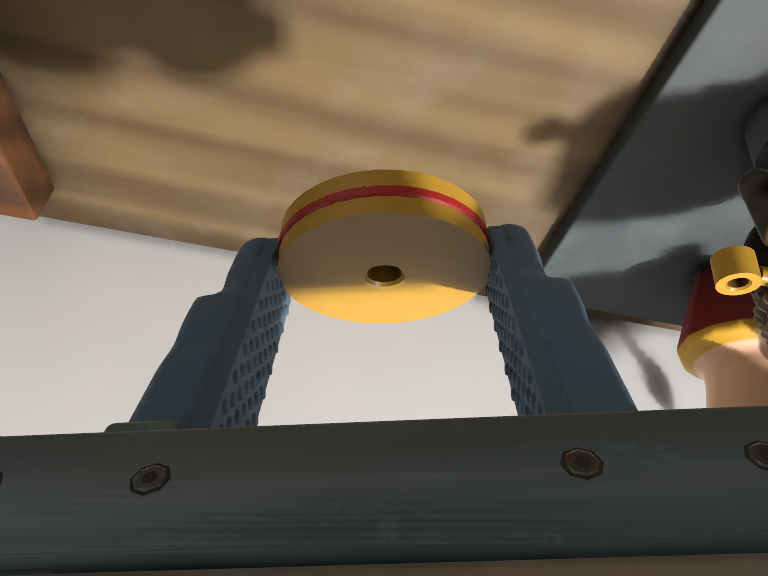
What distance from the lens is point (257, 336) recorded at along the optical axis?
0.427ft

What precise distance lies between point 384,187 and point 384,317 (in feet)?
0.168

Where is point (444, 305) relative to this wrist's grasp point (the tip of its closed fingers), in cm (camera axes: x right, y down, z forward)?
(1.7, 1.1, 0.6)

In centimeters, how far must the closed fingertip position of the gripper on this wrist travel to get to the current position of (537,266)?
4.3

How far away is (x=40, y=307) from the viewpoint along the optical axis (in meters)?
0.398

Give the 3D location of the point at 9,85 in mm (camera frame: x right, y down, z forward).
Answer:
(-204, -110, 331)

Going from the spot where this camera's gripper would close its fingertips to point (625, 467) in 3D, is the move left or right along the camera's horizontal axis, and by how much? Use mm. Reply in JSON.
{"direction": "right", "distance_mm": 27}

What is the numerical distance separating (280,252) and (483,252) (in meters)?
0.049

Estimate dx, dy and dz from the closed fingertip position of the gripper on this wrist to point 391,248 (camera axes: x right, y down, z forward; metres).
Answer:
(0.001, -0.003, -0.020)

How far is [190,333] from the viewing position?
0.122m

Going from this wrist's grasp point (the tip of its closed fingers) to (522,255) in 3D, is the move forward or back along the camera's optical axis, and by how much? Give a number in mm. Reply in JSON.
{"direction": "back", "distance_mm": 23}

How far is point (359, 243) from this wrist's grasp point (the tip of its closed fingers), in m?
0.023

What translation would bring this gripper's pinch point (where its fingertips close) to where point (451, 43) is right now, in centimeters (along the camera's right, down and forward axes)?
(3.0, -10.5, 11.3)

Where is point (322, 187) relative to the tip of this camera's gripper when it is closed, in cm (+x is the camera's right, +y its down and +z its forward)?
(-1.5, -1.7, -2.4)

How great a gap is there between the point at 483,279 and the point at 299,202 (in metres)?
0.051

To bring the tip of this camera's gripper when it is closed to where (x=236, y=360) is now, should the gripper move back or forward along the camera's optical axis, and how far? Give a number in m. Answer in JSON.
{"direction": "back", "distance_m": 0.049}

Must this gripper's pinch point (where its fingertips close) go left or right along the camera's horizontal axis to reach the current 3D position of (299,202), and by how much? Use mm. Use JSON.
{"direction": "left", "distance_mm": 20}

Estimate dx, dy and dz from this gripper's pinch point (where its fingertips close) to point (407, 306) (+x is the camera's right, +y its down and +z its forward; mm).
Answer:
(6, 12, 6)

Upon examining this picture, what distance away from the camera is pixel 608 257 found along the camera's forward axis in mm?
372

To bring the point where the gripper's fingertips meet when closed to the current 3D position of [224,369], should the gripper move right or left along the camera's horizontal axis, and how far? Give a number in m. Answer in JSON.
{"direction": "left", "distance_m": 0.030}
